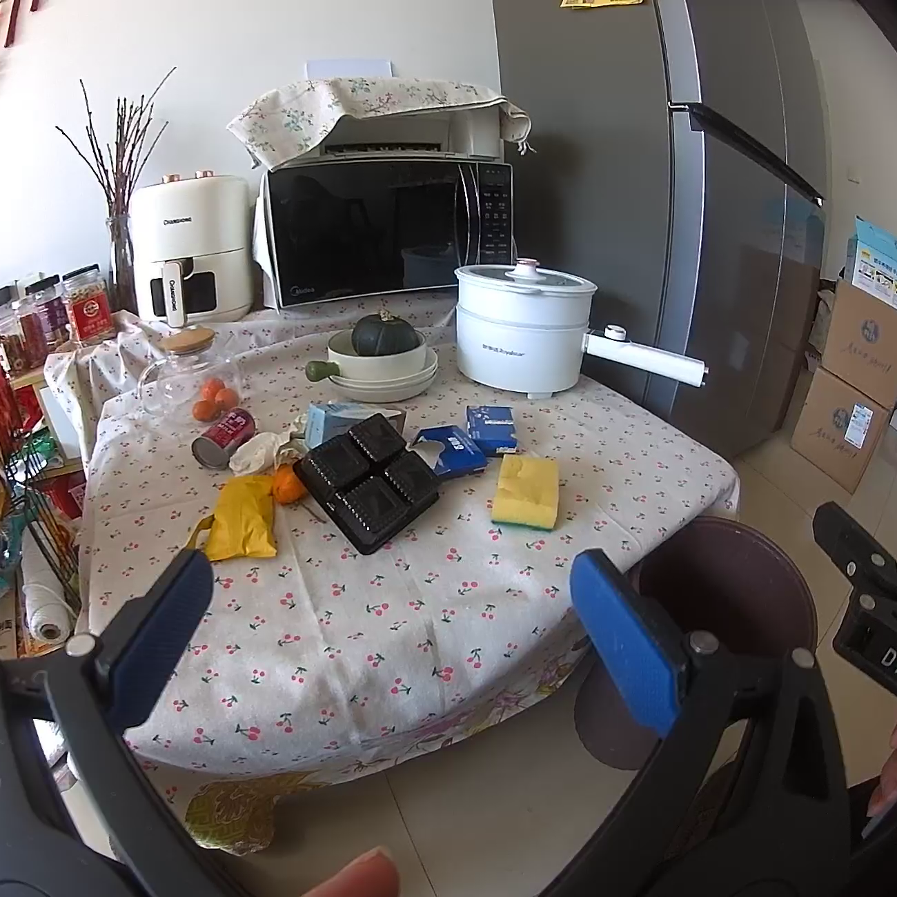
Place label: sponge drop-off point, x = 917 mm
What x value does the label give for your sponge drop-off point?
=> The label gives an x value of 917 mm.
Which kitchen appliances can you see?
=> I can see a microwave, an air fryer, a white electric pot and a large grey refrigerator.
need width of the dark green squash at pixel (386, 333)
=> Looks like 98 millimeters.
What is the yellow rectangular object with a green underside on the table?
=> A sponge
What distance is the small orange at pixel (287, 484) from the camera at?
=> It's about 425 millimeters away.
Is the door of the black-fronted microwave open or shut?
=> Shut
